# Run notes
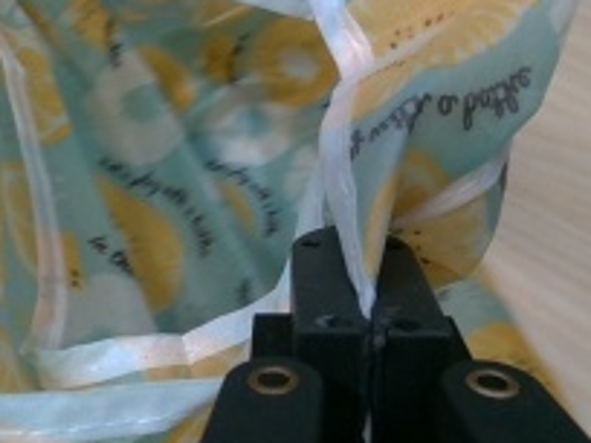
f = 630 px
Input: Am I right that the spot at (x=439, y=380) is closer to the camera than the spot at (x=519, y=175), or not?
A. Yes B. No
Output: A
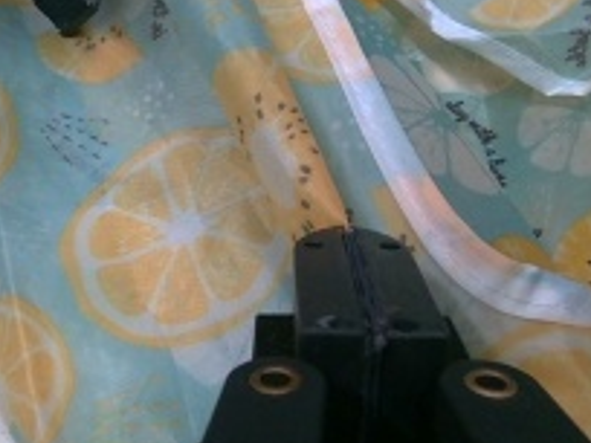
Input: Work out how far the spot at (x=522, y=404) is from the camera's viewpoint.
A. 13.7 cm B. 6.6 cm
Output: B
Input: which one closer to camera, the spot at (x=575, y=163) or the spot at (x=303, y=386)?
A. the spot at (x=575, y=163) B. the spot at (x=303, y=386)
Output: B
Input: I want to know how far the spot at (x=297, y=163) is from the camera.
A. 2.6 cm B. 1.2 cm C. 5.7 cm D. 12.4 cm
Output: D
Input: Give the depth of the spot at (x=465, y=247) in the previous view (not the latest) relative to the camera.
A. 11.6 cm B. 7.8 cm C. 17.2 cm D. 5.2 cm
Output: A
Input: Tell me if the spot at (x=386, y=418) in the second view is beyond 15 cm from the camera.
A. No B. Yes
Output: A
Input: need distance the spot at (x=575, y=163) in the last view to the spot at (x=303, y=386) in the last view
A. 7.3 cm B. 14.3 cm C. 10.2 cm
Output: B
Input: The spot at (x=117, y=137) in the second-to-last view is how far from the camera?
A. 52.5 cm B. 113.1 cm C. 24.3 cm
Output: C
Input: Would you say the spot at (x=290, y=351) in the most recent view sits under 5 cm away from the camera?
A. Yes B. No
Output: B
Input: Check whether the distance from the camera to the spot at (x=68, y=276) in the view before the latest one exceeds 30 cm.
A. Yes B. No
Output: B
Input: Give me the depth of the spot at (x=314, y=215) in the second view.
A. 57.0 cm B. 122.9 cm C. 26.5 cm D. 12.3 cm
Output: D
